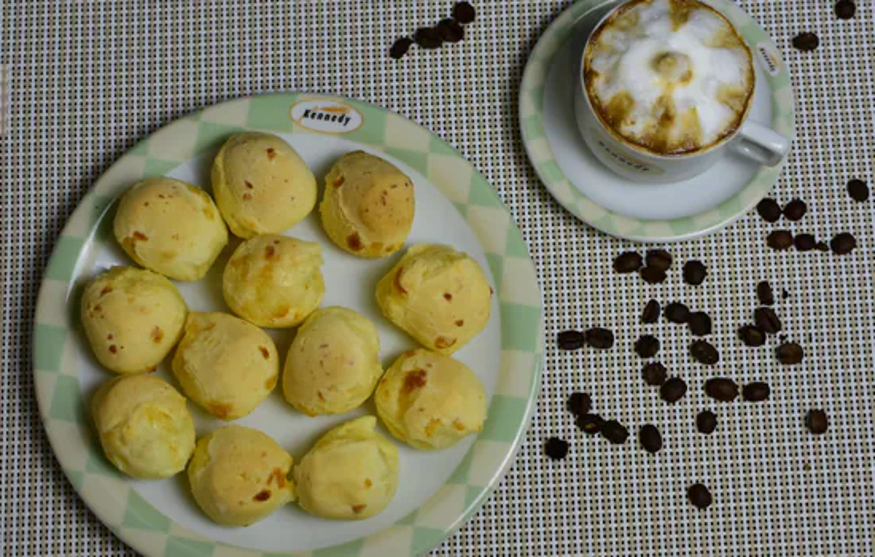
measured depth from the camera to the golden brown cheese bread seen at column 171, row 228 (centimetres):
51.5
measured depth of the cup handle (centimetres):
52.0
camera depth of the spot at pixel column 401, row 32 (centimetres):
58.0
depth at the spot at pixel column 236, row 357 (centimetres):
51.1
